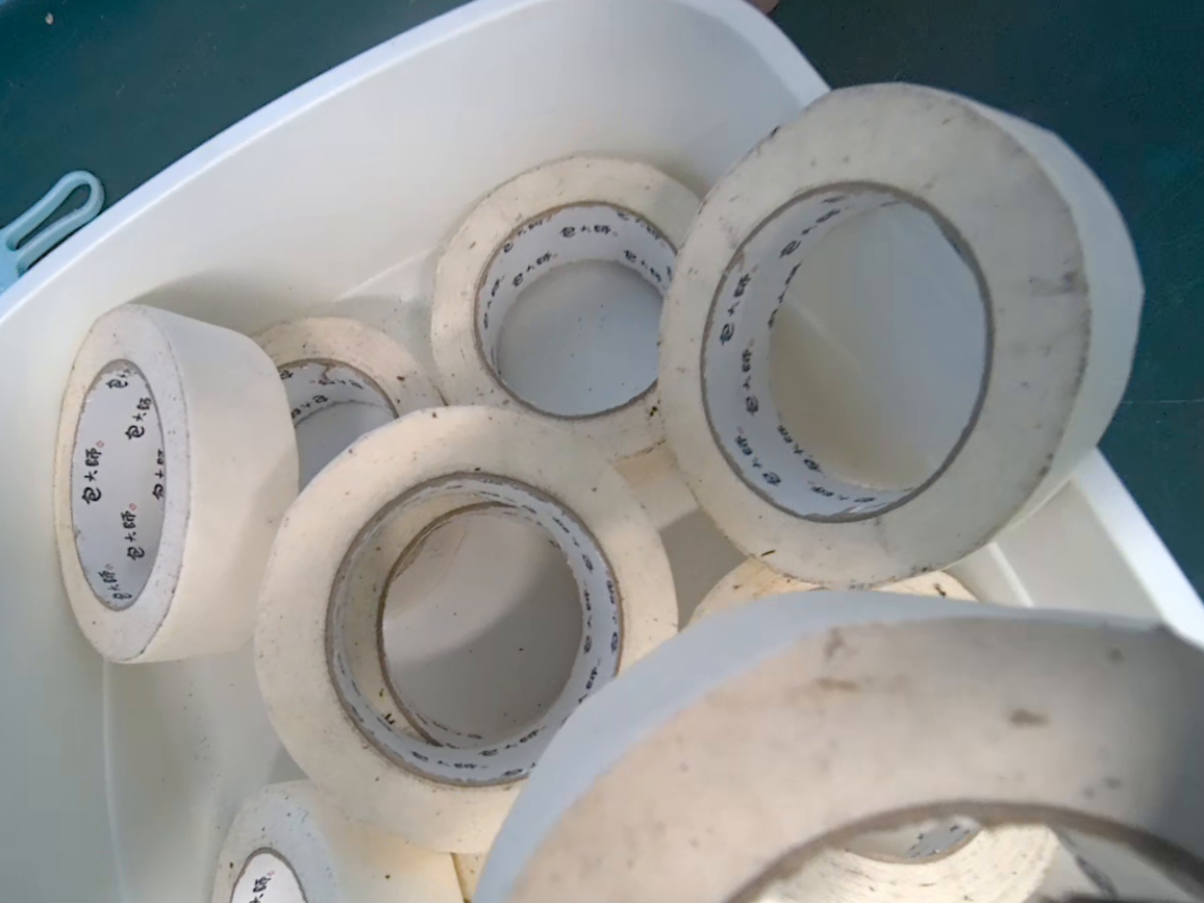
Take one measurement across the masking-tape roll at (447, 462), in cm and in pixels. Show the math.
Actual size ≈ 11.1 cm
Edge pixels: (306, 773), (587, 446)
Apparent size = √((587 - 306)² + (773 - 446)²) = 431 px
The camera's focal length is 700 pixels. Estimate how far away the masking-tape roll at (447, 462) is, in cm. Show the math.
Depth = focal length × actual size / apparent size = 700 × 11.1 / 431 = 18.0 cm
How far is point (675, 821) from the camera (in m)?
0.063
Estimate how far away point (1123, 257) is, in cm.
15.1
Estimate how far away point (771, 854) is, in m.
0.064
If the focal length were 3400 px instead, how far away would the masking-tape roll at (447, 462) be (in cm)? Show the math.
Depth = focal length × actual size / apparent size = 3400 × 11.1 / 431 = 87.6 cm
